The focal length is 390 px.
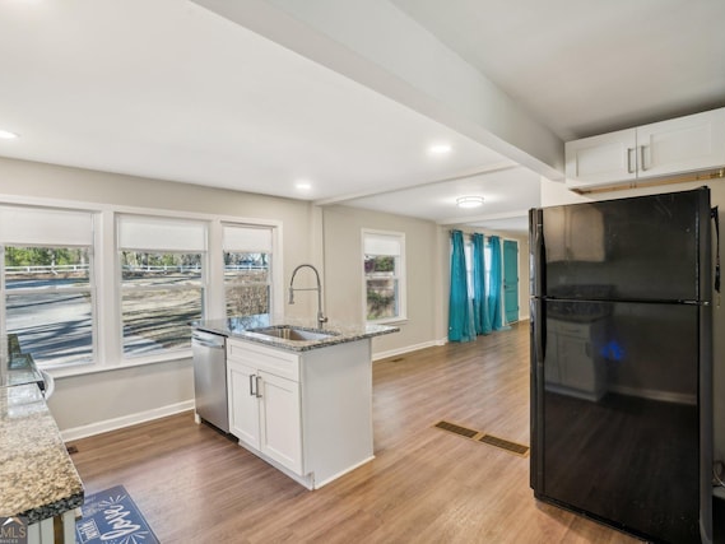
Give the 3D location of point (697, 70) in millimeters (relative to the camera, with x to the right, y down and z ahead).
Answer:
(1547, -931, 1818)

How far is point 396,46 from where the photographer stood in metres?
1.33

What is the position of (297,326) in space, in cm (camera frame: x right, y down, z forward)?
(-55, 46, 325)

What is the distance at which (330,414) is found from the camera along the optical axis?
2.55m

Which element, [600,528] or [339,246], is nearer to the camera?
[600,528]

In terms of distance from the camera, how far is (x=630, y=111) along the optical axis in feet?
7.37

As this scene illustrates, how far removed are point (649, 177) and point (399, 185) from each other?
7.38 feet

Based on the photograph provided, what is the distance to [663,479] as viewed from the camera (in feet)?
6.11

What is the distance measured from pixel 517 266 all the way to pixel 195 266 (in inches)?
307

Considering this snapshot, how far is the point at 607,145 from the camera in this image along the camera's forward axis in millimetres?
2307

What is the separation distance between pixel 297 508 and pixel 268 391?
740 mm

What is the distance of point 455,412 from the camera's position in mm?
3742

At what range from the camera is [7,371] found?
1741mm

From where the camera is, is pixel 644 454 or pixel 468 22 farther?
pixel 644 454

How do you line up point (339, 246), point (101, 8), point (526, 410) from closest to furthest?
point (101, 8) → point (526, 410) → point (339, 246)

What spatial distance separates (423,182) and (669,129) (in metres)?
2.10

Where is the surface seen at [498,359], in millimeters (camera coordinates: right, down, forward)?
(2021, 1308, 5782)

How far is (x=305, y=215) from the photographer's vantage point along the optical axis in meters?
4.99

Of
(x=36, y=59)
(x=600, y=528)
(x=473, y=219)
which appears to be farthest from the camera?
(x=473, y=219)

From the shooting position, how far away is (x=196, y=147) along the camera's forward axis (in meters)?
2.82

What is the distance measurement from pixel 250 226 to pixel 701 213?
3925mm

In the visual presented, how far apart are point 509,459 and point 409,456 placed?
28.4 inches
